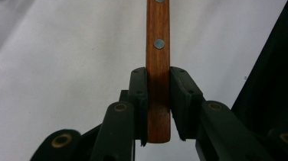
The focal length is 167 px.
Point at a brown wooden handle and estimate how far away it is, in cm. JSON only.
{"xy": [158, 35], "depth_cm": 8.5}
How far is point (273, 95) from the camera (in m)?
0.193
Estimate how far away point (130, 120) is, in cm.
5.9
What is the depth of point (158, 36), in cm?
8.5
